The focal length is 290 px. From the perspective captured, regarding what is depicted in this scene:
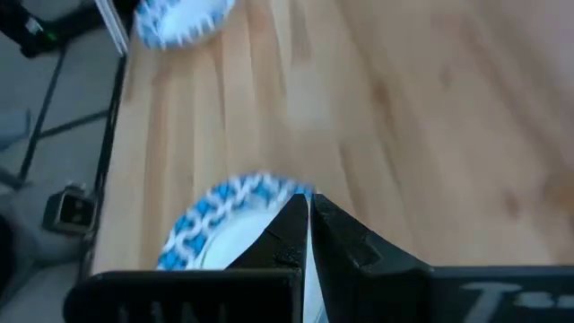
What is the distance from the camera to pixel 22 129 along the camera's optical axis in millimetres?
633

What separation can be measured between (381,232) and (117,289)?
0.259 meters

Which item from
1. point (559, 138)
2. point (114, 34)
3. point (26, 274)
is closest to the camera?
point (559, 138)

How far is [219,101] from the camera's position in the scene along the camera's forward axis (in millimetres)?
401

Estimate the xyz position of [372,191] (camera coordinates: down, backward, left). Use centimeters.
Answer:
(2.8, -28.3, -8.3)

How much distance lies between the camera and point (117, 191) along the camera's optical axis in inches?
15.49

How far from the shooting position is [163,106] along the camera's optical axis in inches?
17.15

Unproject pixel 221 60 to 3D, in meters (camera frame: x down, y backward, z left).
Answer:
(-0.153, -0.437, 0.098)

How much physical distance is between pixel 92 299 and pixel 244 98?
1.211ft

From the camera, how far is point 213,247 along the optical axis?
30.4 cm

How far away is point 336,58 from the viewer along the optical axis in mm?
366

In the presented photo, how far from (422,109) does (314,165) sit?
4.97 inches

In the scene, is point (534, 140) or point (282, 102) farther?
point (282, 102)

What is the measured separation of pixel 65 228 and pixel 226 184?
212 millimetres

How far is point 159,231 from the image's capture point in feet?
1.128

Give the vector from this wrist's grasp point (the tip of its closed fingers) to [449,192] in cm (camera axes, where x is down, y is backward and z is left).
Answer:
(0.8, -15.1, -13.6)

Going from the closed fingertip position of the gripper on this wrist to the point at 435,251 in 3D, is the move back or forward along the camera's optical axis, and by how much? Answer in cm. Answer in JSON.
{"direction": "forward", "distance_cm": 13.6}

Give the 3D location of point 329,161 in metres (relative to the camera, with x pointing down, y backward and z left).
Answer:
(-0.001, -0.311, -0.046)

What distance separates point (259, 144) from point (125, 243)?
20.3cm

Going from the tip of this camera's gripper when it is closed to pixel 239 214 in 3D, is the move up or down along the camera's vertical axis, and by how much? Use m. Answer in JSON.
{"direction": "down", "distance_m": 0.036}

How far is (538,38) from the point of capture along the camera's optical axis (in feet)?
0.958

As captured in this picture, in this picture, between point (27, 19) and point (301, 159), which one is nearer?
point (301, 159)

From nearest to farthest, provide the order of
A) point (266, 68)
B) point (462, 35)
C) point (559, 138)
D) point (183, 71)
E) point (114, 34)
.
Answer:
point (559, 138)
point (462, 35)
point (266, 68)
point (183, 71)
point (114, 34)

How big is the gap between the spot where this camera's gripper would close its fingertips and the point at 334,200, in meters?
0.187

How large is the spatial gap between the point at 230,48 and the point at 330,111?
0.206 meters

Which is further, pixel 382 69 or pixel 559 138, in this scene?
pixel 382 69

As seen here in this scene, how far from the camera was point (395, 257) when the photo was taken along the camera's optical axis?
6.4 centimetres
